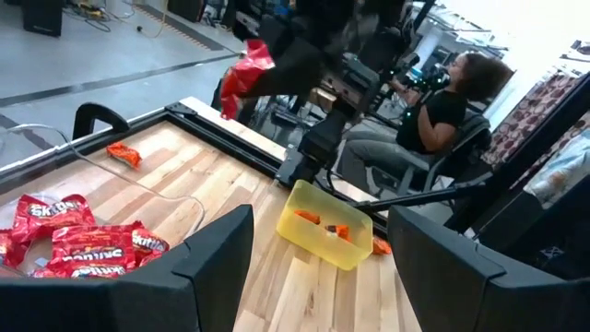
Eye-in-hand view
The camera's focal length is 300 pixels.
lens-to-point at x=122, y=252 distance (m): 0.37
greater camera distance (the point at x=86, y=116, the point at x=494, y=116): point at x=494, y=116
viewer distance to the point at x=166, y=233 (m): 0.47
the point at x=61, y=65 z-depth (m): 2.36
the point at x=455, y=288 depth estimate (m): 0.07
